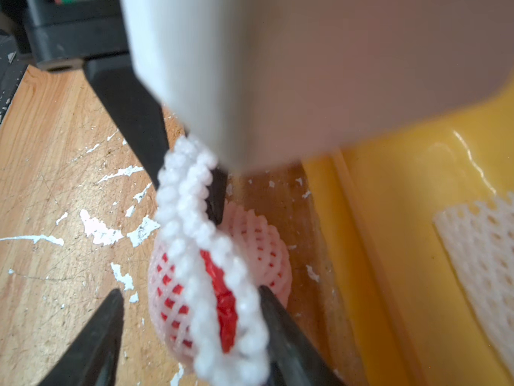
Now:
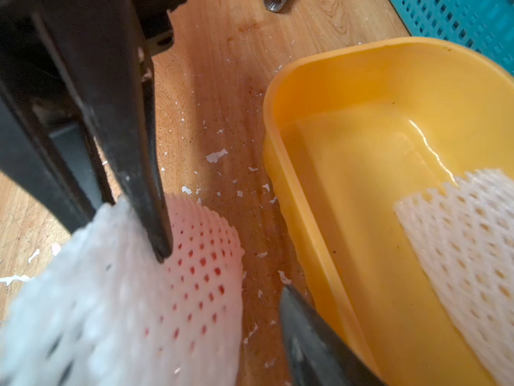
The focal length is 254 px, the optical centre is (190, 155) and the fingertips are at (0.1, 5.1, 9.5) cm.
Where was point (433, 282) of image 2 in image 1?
[471, 296]
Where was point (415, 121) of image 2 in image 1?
[461, 134]
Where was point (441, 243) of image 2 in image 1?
[486, 257]
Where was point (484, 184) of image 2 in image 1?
out of view
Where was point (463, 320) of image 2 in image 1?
[501, 336]
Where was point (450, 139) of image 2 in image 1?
[499, 156]
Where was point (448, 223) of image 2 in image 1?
[496, 238]
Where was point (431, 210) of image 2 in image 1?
[477, 223]
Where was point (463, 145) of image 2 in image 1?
[513, 164]
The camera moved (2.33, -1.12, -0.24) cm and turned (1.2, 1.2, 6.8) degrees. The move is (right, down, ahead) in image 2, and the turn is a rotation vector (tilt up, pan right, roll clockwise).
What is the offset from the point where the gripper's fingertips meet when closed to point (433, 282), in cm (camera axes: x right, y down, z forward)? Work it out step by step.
In image 1: (471, 296)
Lens distortion: small
Without the rotation = (471, 296) rotated by (-1.2, -1.2, -6.8) degrees = (477, 266)
Disparity in x = 477 - 433 = 44 px
Pixels from centre = 477 - 190 = 287 px
Depth = (focal length × move right - pixels from centre × move ahead) / disparity = (254 × 2.33 - 287 × (-0.24)) / 44 = (591.82 - (-68.88)) / 44 = 660.7 / 44 = 15.0 cm
Right of the camera ≈ 14.4 cm
Down from the camera ≈ 7.1 cm
From the fingertips = (right, down, depth) - fingertips = (14.4, 7.1, 15.0) - (0.1, 5.1, 9.5) = (14.3, 2.0, 5.5) cm
If I closed now, would that point be between the fingertips? no
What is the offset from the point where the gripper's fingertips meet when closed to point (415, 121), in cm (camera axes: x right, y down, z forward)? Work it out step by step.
In image 1: (461, 134)
Lens distortion: small
Without the rotation = (461, 134) rotated by (-1.2, -1.2, -6.8) degrees = (445, 109)
Disparity in x = 445 - 415 = 30 px
Pixels from centre = 445 - 190 = 255 px
Depth = (focal length × move right - pixels from centre × move ahead) / disparity = (254 × 2.33 - 255 × (-0.24)) / 30 = (591.82 - (-61.2)) / 30 = 653.02 / 30 = 21.8 cm
Right of the camera ≈ 19.4 cm
Down from the camera ≈ -2.6 cm
From the fingertips = (right, down, depth) - fingertips = (19.4, -2.6, 21.8) - (0.1, 5.1, 9.5) = (19.3, -7.7, 12.3) cm
If I closed now, would that point be between the fingertips? no
